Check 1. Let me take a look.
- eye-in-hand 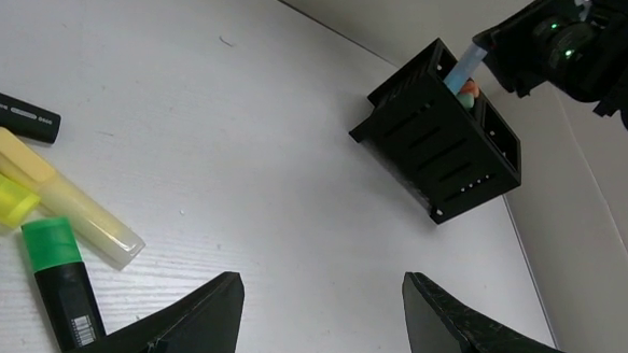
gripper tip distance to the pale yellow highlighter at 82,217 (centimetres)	21.0
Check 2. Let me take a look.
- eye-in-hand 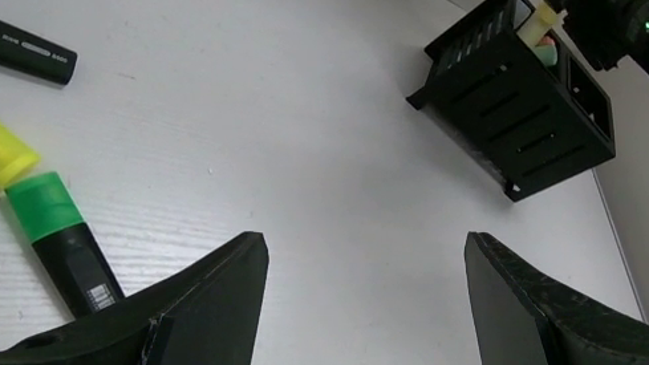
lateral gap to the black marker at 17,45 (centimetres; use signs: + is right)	-19.9
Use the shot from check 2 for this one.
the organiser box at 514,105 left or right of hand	right
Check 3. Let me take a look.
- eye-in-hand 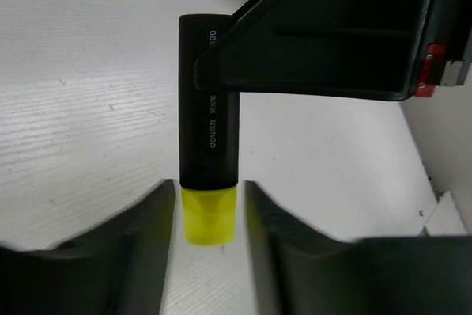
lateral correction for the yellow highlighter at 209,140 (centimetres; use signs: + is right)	0.1
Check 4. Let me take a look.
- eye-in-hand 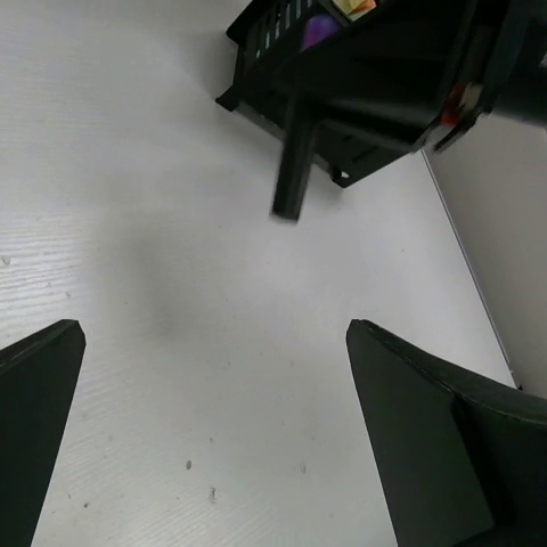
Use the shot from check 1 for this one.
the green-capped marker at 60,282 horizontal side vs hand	left
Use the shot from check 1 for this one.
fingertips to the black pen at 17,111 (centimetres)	25.9
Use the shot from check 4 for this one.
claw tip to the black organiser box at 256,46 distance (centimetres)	35.0
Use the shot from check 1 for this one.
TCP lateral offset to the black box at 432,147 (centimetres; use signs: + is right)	12.4
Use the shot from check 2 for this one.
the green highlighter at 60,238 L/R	left
